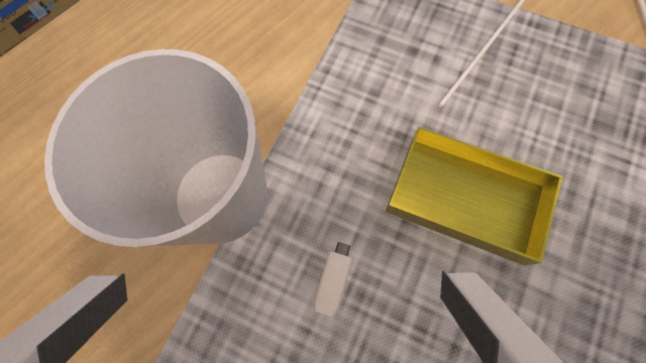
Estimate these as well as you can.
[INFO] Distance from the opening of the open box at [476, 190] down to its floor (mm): 18
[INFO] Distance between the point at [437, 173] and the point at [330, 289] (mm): 100
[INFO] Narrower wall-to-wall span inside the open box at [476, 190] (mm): 51
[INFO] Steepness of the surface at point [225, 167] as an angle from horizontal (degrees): 0
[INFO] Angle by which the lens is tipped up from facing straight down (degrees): 17
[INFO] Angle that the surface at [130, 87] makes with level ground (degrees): 82
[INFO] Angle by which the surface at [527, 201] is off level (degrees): 0
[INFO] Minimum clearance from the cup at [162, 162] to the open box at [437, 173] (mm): 73
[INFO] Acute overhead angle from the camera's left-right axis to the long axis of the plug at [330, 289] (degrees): 72
